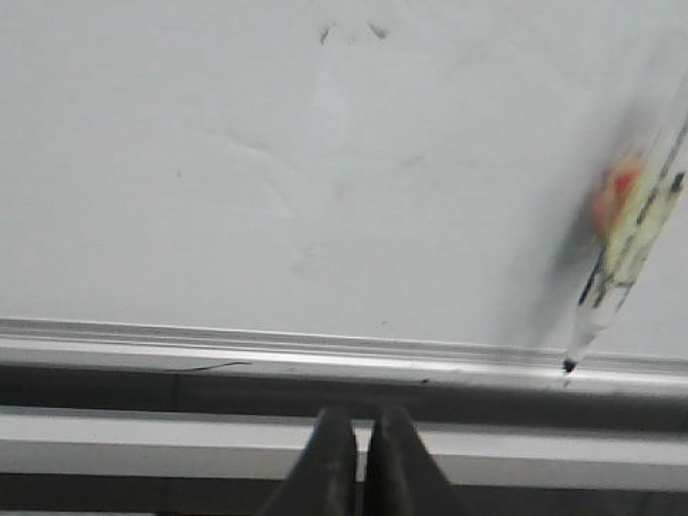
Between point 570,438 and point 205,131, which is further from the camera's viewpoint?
point 570,438

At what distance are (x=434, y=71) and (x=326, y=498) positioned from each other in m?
0.183

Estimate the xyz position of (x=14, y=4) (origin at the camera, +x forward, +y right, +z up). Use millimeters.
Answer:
(215, -98, 76)

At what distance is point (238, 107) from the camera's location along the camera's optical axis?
0.237 m

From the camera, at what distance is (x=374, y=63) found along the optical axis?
0.769 ft

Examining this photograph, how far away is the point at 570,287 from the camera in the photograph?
28.9 cm

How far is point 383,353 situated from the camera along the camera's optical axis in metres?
0.293

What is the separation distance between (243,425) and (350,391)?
49 millimetres

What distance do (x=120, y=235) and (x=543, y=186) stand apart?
15.8 cm

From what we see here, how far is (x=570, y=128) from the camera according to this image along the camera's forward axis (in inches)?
10.03

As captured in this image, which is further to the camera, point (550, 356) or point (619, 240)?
point (550, 356)

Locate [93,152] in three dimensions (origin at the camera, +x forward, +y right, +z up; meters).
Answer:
(0.239, -0.084, 0.035)

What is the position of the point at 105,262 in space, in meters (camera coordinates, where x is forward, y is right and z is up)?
(0.259, -0.087, -0.002)

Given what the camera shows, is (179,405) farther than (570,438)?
No

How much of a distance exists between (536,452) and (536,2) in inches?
7.90

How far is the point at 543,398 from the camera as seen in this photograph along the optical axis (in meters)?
0.314

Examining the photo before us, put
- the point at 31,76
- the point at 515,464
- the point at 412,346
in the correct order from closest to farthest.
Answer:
the point at 31,76 < the point at 412,346 < the point at 515,464

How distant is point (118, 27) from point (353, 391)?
0.546 ft

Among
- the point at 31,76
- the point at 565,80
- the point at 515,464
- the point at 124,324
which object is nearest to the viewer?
the point at 31,76

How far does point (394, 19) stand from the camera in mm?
228

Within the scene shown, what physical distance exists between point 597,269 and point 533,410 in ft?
0.282

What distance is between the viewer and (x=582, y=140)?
25.7 cm

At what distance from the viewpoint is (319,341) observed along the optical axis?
286 mm
